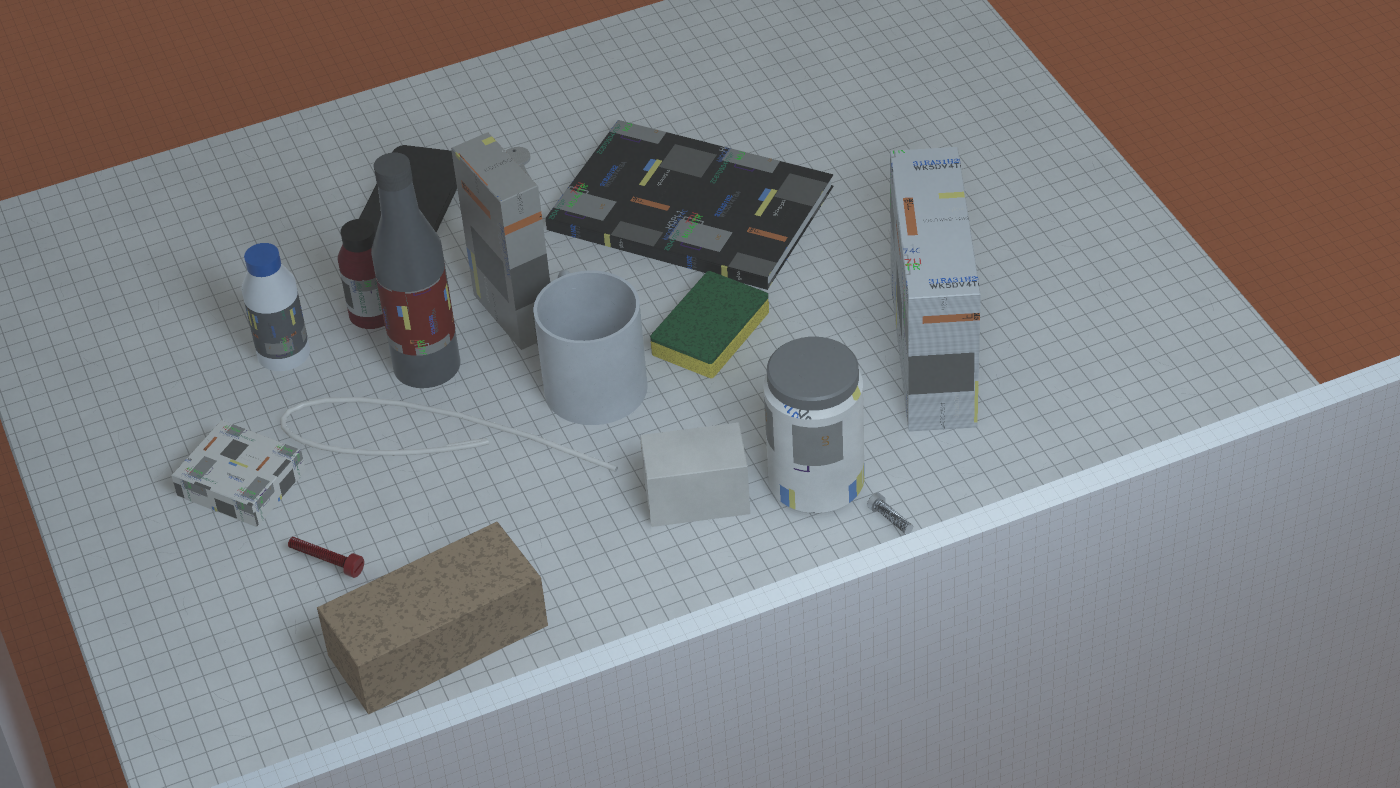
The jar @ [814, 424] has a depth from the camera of 7.1ft.
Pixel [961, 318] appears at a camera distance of 7.3ft.
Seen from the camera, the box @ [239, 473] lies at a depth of 7.5ft.
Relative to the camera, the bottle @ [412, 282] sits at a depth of 7.5ft.
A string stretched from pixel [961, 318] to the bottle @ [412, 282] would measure 1.5ft.
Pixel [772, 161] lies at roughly 8.4ft from the camera.
